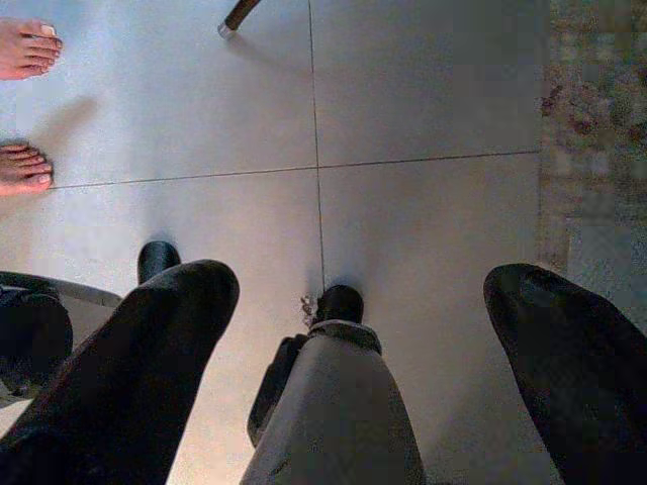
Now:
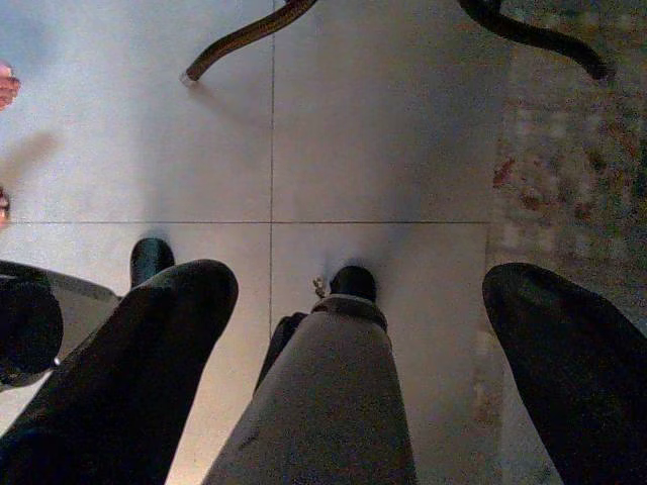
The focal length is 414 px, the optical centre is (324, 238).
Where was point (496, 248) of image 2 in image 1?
[549, 176]
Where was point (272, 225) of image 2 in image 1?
[319, 170]
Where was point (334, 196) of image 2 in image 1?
[380, 136]
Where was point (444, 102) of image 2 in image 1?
[485, 34]
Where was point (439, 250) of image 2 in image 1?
[490, 183]
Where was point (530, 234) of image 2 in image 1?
[583, 160]
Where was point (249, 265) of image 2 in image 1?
[298, 212]
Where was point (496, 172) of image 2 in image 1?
[544, 99]
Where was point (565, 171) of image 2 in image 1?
[616, 93]
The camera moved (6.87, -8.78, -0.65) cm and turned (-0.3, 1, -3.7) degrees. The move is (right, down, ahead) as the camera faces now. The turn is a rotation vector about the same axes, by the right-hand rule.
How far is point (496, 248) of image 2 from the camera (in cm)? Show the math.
In image 1: (549, 176)
Lens distortion: small
With the camera's turn undone = (549, 176) rotated by (0.3, -1, 3.7) degrees = (543, 189)
Parallax in y = 189 − 248 = -59 px
Pixels from centre = 189 − 238 = -49 px
Depth = (focal length × move down − pixels from centre × move ahead) / parallax = (414 × (-8.78) − (-49) × (-0.65)) / (-59) = (-3634.92 − 31.85) / (-59) = -3666.77 / (-59) = 62.1 cm
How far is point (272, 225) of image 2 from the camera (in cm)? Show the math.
In image 1: (319, 170)
Lens distortion: small
With the camera's turn undone = (319, 170) rotated by (0.3, -1, 3.7) degrees = (316, 167)
Parallax in y = 167 − 225 = -58 px
Pixels from centre = 167 − 238 = -71 px
Depth = (focal length × move down − pixels from centre × move ahead) / parallax = (414 × (-8.78) − (-71) × (-0.65)) / (-58) = (-3634.92 − 46.15) / (-58) = -3681.07 / (-58) = 63.5 cm
